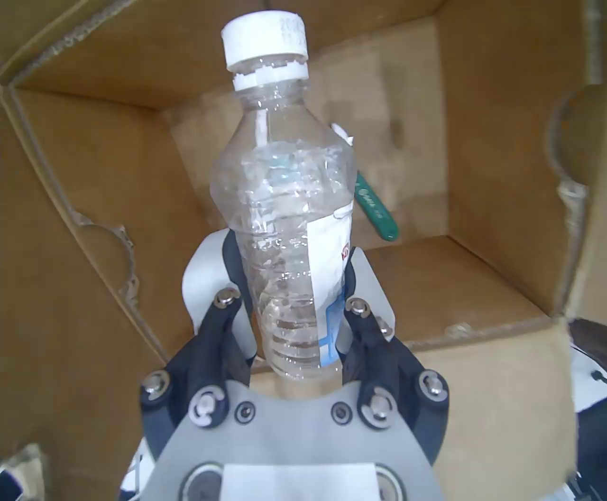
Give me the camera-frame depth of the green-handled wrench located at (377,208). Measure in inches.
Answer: 9.9 in
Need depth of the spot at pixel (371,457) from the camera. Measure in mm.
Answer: 51 mm
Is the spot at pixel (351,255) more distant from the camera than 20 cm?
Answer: no
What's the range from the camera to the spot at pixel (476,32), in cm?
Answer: 15.4 cm
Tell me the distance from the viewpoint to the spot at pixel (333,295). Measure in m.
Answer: 0.117 m
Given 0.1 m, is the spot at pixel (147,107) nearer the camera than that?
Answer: no
